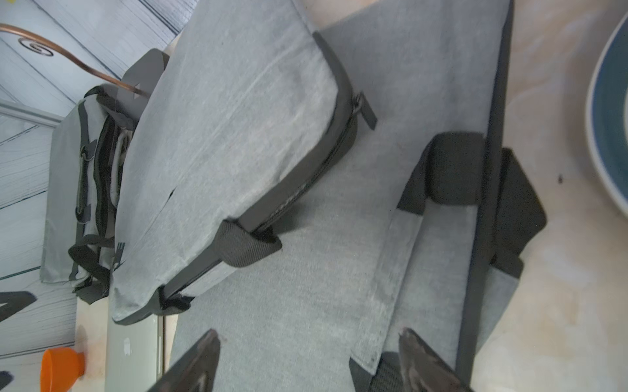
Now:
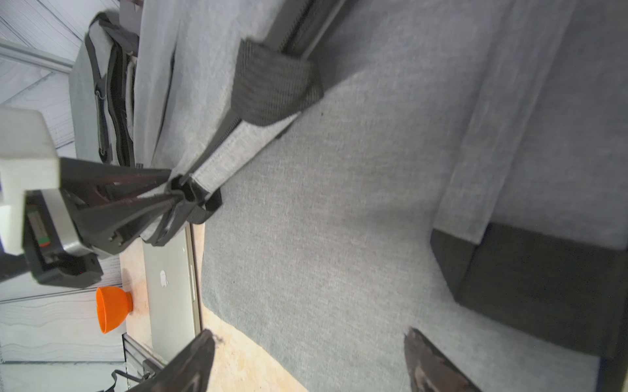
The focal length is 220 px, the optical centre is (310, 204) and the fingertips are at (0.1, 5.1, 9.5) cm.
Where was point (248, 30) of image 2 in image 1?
[228, 212]
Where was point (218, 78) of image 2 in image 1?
[203, 227]
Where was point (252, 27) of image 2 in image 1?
[231, 211]
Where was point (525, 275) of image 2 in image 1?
out of view
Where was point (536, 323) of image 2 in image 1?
out of view
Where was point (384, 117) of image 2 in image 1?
[322, 266]
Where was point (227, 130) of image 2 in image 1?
[210, 264]
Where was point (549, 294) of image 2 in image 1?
out of view
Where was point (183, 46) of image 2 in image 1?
[181, 190]
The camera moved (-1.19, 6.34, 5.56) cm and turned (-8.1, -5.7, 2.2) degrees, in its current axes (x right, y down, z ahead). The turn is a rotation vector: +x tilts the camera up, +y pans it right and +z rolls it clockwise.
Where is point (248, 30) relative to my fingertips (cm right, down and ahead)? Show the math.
Match in image 1: (228, 212)
Lens distortion: small, but non-square pixels can throw off triangulation
Depth: about 10.8 cm
Right of the camera: about -3.1 cm
Down from the camera: about -8.0 cm
Offset = (right, down, depth) - fingertips = (-3.1, -8.0, 10.8) - (0.1, 5.1, 9.5) = (-3.2, -13.1, 1.3) cm
Between the fingers? no
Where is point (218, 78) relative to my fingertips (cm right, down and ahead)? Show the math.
Match in image 1: (203, 227)
Lens distortion: small, but non-square pixels can throw off triangulation
Depth: about 13.2 cm
Right of the camera: about -5.5 cm
Down from the camera: about -7.1 cm
Offset = (right, down, depth) - fingertips = (-5.5, -7.1, 13.2) - (0.1, 5.1, 9.5) = (-5.6, -12.2, 3.7) cm
Between the fingers? no
